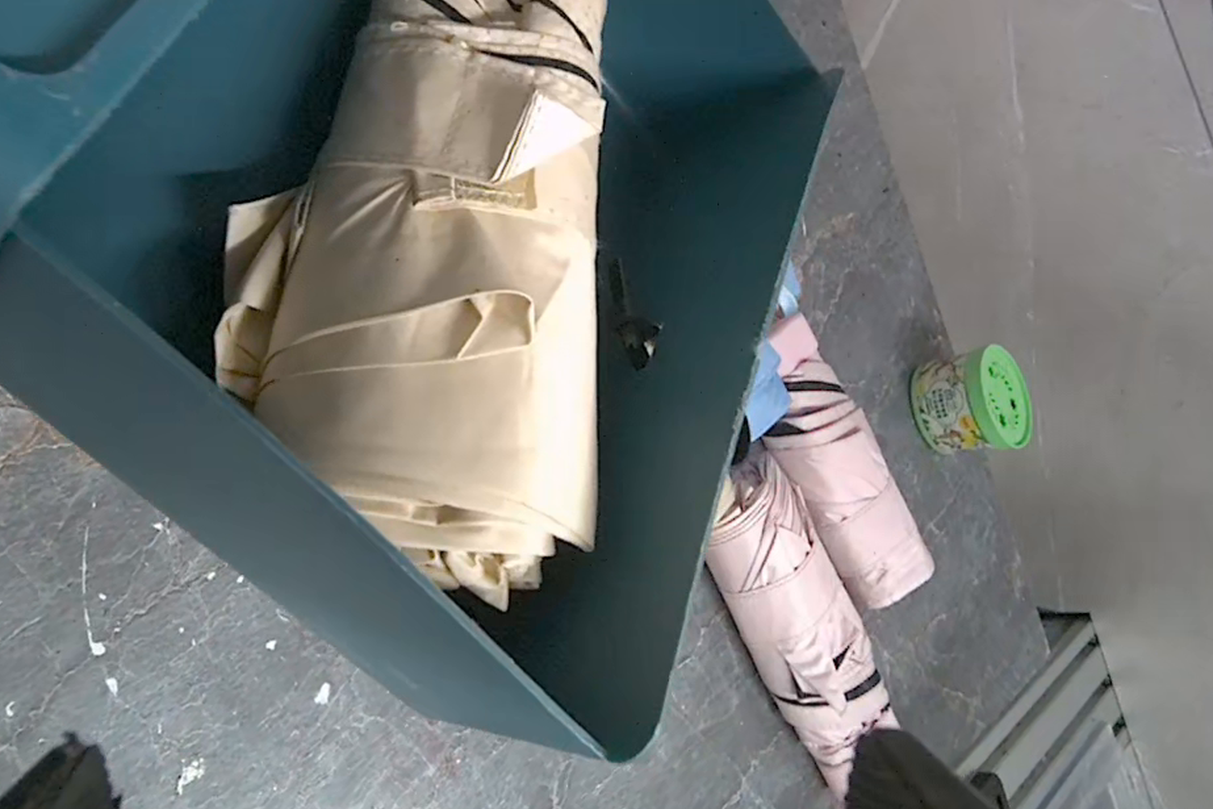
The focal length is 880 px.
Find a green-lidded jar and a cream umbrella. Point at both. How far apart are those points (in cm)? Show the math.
Green-lidded jar: pixel (971, 393), depth: about 60.7 cm
Cream umbrella: pixel (410, 290), depth: about 16.4 cm
Offset in the image plane: about 35.6 cm
Depth offset = 60.7 - 16.4 = 44.3 cm
Distance = sqrt(offset in the image plane^2 + depth offset^2) = sqrt(35.6^2 + 44.3^2) = 56.8 cm
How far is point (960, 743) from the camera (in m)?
0.573
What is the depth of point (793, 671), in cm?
44.6
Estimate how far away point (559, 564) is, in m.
0.183
